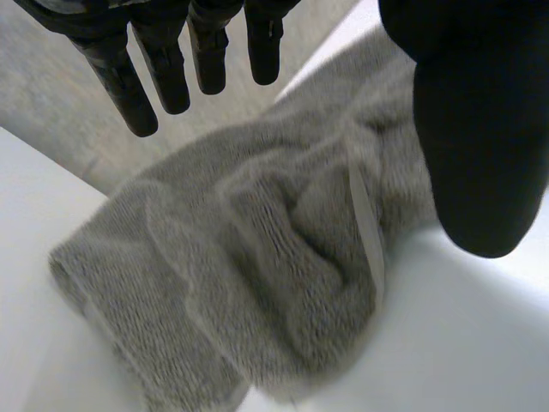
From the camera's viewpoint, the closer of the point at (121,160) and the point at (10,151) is the point at (10,151).
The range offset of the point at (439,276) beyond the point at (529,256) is two centimetres.
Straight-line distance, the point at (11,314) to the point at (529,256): twenty-six centimetres.
